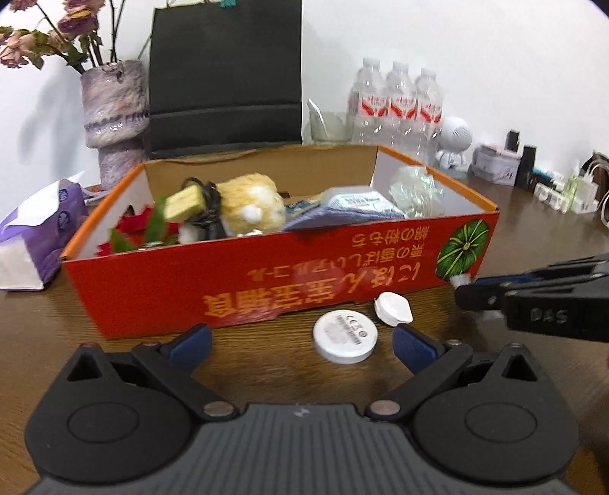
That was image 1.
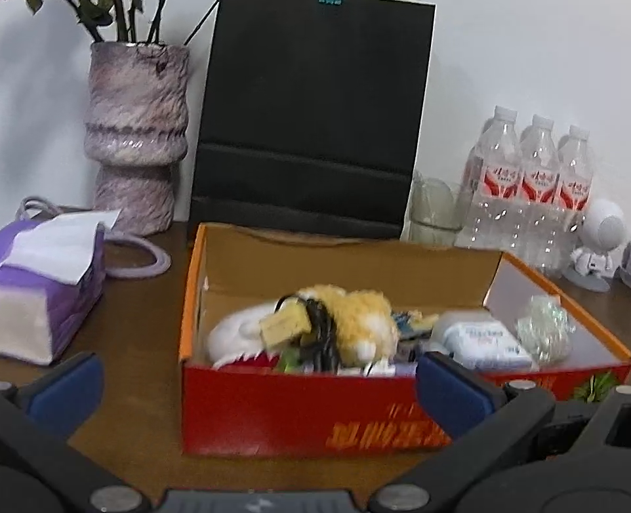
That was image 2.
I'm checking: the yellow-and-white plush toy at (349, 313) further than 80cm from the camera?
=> No
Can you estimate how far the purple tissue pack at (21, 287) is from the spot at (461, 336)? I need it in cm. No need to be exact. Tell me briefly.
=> Somewhere around 33cm.
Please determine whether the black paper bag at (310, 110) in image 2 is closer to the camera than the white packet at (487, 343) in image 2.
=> No
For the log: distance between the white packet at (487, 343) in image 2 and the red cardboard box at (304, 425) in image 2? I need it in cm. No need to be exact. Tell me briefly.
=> Roughly 18cm.
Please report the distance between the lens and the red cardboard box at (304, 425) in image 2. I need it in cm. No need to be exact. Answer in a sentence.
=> That's 27cm.
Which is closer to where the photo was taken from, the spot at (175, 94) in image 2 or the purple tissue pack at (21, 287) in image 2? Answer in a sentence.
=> The purple tissue pack at (21, 287) in image 2 is closer.
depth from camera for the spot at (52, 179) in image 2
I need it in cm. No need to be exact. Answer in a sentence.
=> That's 67cm.
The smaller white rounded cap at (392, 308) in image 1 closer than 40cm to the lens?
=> Yes
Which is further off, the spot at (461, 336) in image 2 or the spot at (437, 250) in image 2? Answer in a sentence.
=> The spot at (437, 250) in image 2 lies farther out.
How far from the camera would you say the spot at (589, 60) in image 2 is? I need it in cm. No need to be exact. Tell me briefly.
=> Maybe 62cm.
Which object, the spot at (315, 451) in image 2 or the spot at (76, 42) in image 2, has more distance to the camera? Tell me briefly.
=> Looks like the spot at (76, 42) in image 2.
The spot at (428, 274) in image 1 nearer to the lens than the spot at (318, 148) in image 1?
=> Yes
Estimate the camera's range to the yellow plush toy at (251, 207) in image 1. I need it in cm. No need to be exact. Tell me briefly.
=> Looks like 20cm.
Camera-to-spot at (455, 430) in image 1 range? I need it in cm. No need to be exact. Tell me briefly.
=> Somewhere near 5cm.
